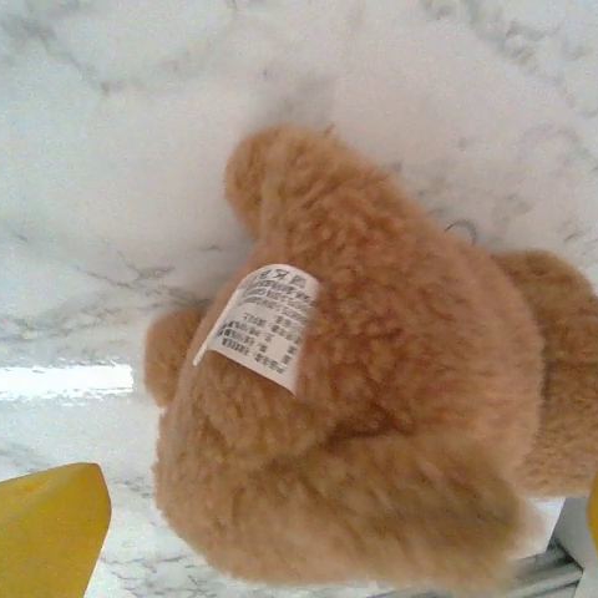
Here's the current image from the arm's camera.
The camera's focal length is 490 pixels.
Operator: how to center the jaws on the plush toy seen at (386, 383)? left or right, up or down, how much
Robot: 0.4 inches right; 0.1 inches up
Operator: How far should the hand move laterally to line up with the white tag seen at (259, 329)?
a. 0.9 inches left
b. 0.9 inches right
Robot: a.
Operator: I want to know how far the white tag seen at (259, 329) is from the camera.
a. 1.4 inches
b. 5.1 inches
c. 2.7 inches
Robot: b.
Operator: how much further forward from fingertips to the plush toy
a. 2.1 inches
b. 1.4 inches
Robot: b.
